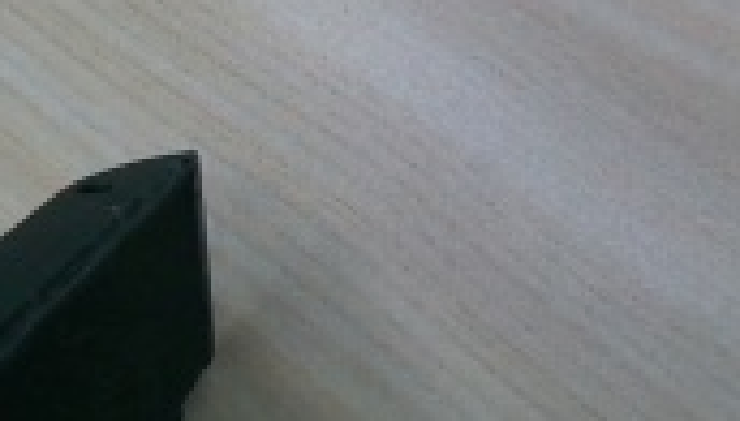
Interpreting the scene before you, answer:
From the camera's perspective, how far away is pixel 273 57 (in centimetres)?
12.2

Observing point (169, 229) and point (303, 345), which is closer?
point (169, 229)

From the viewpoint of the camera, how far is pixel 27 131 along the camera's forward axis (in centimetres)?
12.2

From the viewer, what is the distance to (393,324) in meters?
0.106

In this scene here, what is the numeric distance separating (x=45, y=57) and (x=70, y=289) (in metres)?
0.066

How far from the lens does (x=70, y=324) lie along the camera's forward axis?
6.8 centimetres

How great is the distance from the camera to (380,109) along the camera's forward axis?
11.6 centimetres

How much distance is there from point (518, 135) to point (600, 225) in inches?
0.59

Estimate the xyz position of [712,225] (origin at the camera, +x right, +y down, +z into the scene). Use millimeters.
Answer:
(40, 2, 105)

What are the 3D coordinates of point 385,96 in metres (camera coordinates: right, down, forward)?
(0.002, -0.014, 0.117)

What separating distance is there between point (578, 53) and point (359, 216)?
1.36 inches

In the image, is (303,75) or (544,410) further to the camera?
(303,75)

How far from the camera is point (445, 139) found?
114 millimetres

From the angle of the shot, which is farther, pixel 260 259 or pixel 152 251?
pixel 260 259

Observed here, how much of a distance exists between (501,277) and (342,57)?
1.40 inches

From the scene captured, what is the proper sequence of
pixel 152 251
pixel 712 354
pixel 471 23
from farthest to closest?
pixel 471 23 → pixel 712 354 → pixel 152 251

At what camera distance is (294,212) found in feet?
0.370

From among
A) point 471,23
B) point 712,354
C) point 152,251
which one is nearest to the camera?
point 152,251

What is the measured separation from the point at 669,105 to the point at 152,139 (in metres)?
0.063

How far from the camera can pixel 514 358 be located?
0.336 feet

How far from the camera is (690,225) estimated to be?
10.5 centimetres

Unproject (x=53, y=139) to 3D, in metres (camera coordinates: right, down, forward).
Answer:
(-0.038, -0.009, 0.121)
